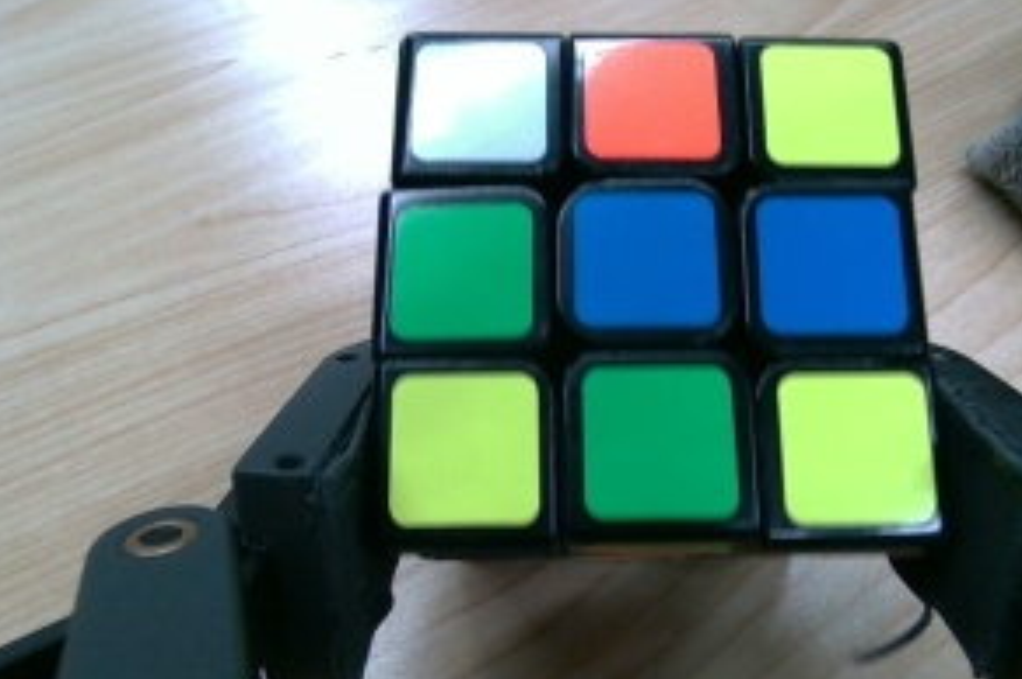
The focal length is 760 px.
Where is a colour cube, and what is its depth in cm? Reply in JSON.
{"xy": [656, 383], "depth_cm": 8.2}
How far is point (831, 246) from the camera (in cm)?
8.5
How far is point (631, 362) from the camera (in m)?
0.083
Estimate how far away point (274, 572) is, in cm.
7.1
